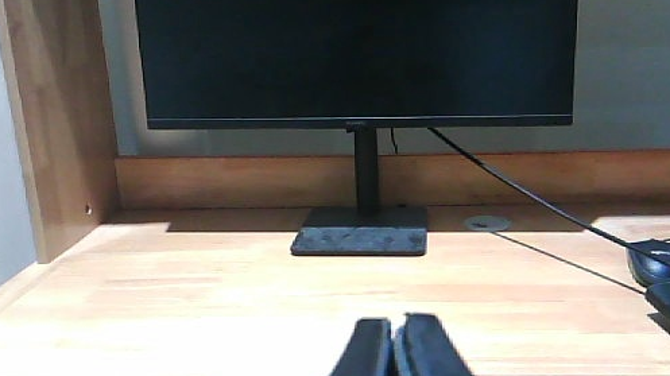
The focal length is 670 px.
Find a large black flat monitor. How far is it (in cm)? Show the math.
Position in the image: (356, 4)
Edges: (143, 76), (573, 76)
Apparent span = 573 − 143 = 430 px
True span ≈ 52.1 cm
Distance from the camera = focal length × true span ÷ apparent span = 670 × 52.1 ÷ 430 = 81.2 cm
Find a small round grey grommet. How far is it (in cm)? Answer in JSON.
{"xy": [488, 223], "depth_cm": 94.2}
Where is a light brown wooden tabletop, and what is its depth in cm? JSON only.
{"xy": [206, 316], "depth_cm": 68.5}
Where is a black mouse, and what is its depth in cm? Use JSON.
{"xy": [659, 260], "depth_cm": 72.8}
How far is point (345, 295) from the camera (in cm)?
72.5
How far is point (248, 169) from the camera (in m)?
1.016
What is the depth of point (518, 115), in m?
0.823
